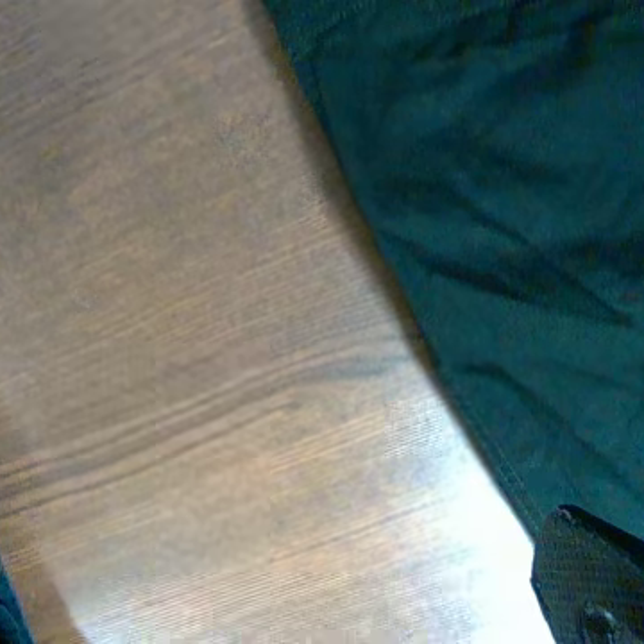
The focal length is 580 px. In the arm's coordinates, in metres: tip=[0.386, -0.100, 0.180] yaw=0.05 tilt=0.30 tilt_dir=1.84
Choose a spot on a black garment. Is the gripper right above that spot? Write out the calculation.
Black garment: pixel (593, 233)
Spot straight below the gripper: (292, 338)
Offset right in the image ≈ 0.131 m
Offset up in the image ≈ 0.052 m
Image right, in the arm's axes = (cos(yaw), sin(yaw)) = (cos(0.05), sin(0.05)) = (0.999, 0.050)
Image up, in the arm's axes = (-sin(yaw), cos(yaw)) = (-0.050, 0.999)
Move = offset right × image right + offset up × image up = 0.131 × (0.999, 0.050) + 0.052 × (-0.050, 0.999) = (0.128, 0.058) m
Target = tip + move = (0.386, -0.100) + (0.128, 0.058) = (0.514, -0.042) m
Length of the move = √(0.128² + 0.058²) = 0.141 m
Lined up (within 0.02 m)? 0.141 ≥ 0.02, so no
